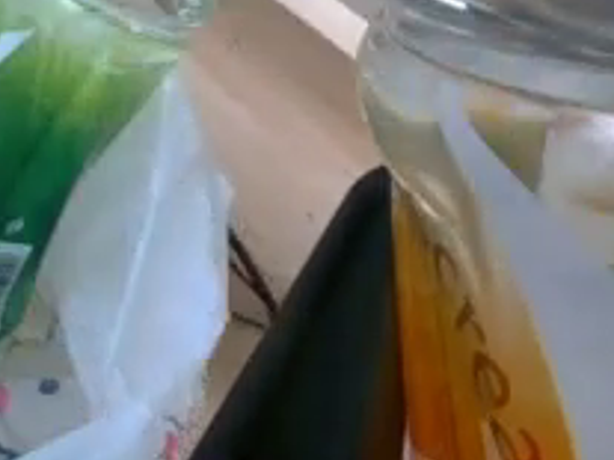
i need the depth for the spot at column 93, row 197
0.394 m from the camera.
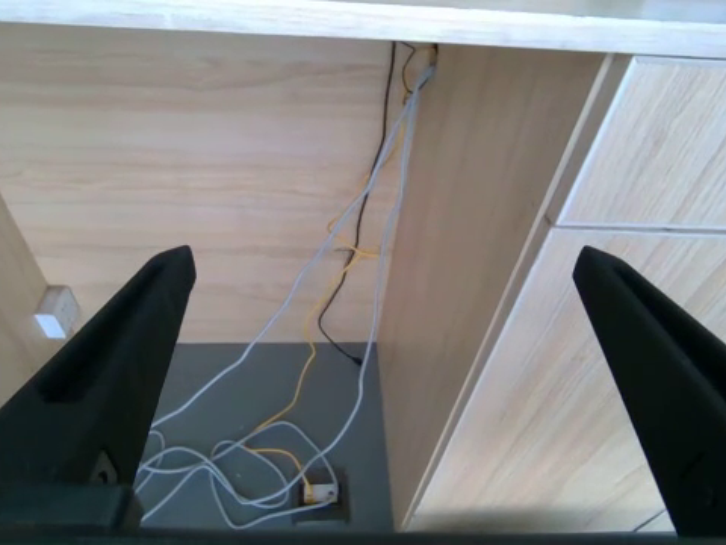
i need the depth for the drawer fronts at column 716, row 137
0.310 m from the camera.
